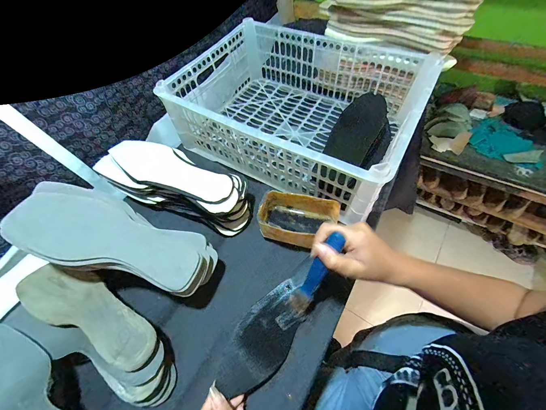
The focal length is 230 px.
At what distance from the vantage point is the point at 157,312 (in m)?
0.37

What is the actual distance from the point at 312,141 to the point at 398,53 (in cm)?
22.4

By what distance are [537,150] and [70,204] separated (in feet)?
3.96

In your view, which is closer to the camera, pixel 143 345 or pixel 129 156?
pixel 143 345

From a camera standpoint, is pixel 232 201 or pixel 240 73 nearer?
pixel 232 201

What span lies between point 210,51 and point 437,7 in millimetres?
418

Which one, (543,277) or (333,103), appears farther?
(543,277)

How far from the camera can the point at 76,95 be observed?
1.504 feet

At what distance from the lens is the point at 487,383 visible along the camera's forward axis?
22.3 centimetres

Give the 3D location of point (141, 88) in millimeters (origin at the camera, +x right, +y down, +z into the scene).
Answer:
(-332, -294, 585)

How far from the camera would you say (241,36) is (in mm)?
542

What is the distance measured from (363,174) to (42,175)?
59.5 cm

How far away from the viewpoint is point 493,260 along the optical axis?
1.27m

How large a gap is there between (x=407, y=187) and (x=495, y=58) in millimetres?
541

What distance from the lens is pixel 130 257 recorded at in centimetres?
32.9

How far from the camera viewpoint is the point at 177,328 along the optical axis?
1.136 ft

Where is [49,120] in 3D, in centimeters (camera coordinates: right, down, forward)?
(-43.4, -16.4, 45.1)

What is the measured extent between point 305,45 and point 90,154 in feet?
1.77

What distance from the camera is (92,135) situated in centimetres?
50.9

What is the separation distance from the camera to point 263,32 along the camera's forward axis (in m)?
0.54

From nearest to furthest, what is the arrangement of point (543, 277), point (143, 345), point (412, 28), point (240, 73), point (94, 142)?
point (143, 345) → point (412, 28) → point (94, 142) → point (240, 73) → point (543, 277)

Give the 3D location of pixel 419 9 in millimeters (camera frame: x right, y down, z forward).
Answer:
(251, -334, 398)

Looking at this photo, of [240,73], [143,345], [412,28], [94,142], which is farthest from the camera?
[240,73]
